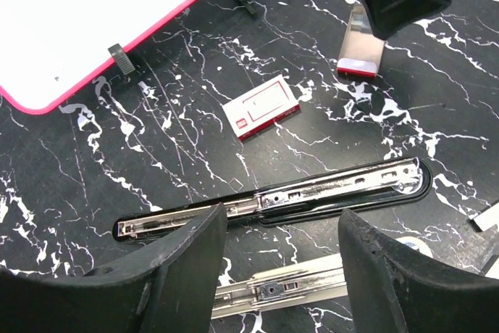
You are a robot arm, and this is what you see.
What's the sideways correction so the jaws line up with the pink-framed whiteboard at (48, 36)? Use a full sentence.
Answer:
The left/right displacement of the pink-framed whiteboard at (48, 36) relative to the tool tip is 9.2 inches left.
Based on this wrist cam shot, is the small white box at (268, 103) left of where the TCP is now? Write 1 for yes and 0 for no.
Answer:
1
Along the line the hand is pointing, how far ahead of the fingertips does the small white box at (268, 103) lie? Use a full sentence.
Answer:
The fingertips would draw even with the small white box at (268, 103) after a forward move of 6.7 inches.
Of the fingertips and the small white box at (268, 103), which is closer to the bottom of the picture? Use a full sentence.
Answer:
The fingertips are closer to the bottom edge than the small white box at (268, 103).
